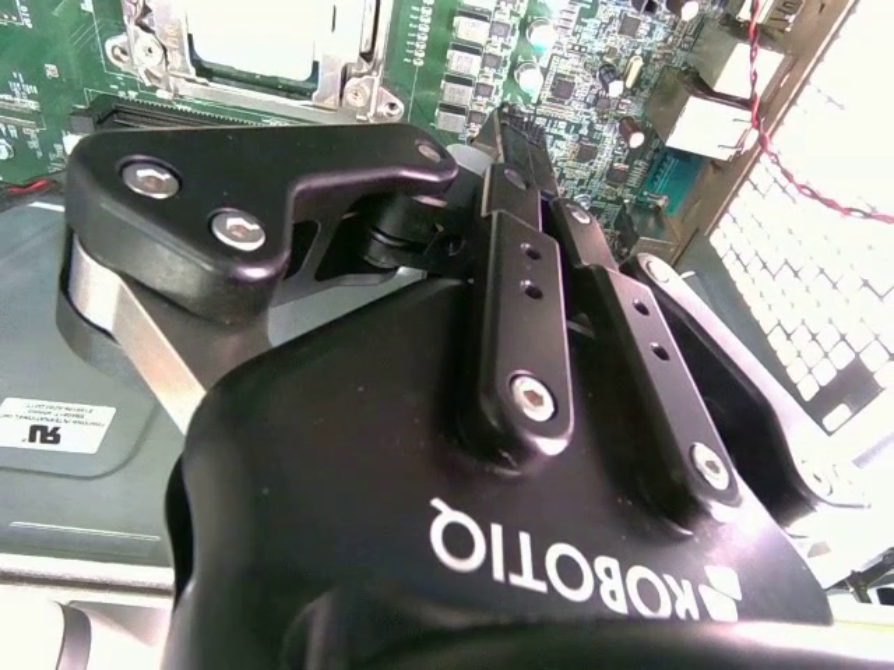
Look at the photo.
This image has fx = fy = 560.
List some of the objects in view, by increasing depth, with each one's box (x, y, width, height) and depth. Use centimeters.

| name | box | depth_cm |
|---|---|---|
| red twisted wire | [749, 0, 145, 225] | 14.3 |
| green motherboard | [0, 0, 719, 226] | 19.2 |

